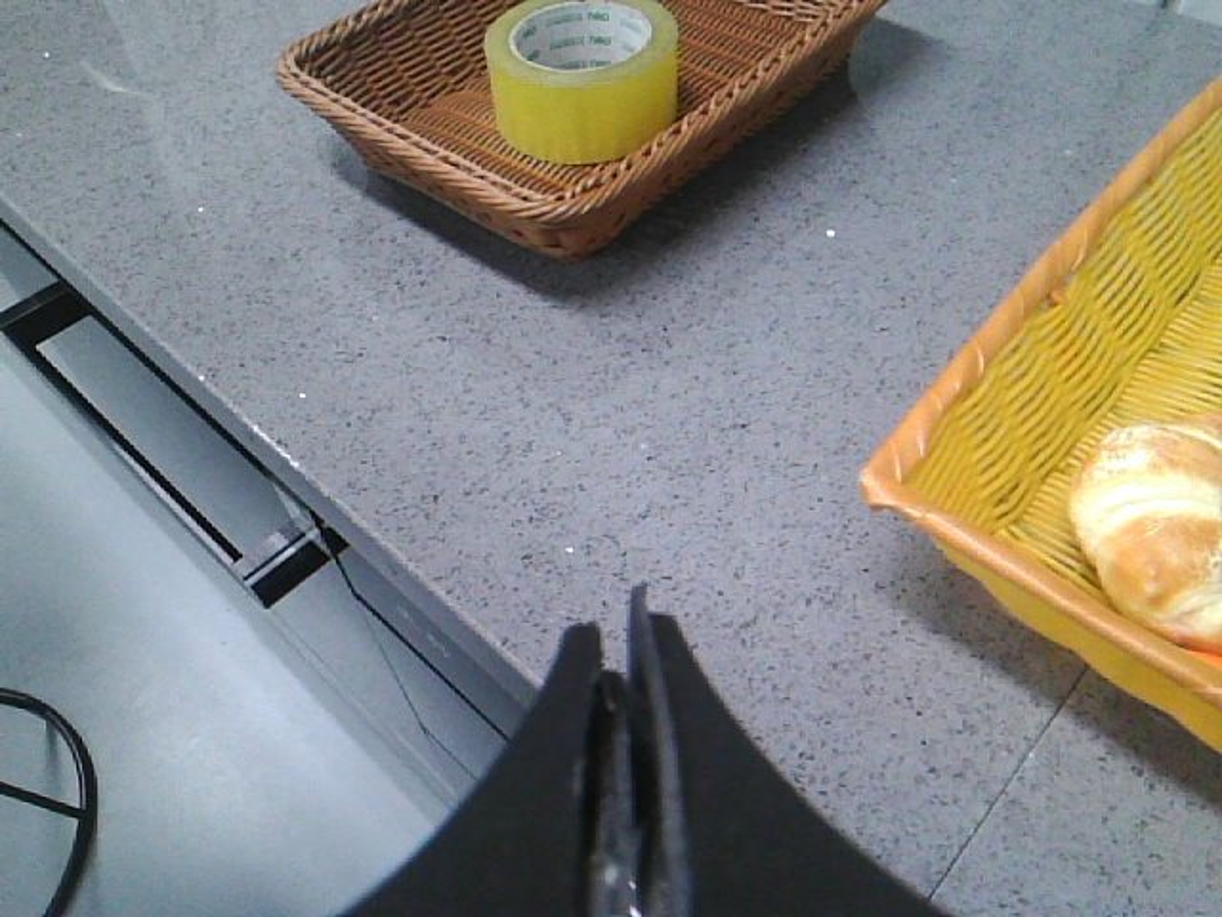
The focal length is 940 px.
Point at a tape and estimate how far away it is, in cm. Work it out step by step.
Location: (587, 104)
Opposite edges: (491, 82), (676, 82)
Size in the image = 676 - 491 = 185 px
Physical size: about 10.4 cm
Distance = focal length * physical size / size in the image = 940 * 10.4 / 185 = 52.8 cm
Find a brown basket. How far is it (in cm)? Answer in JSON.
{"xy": [396, 75], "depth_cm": 58.3}
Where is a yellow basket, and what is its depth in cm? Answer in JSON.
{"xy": [1104, 342], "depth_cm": 40.6}
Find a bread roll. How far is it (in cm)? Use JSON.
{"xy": [1148, 491], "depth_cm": 31.7}
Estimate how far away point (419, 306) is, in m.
0.492
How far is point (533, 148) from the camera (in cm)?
54.4
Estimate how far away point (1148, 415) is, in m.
0.401
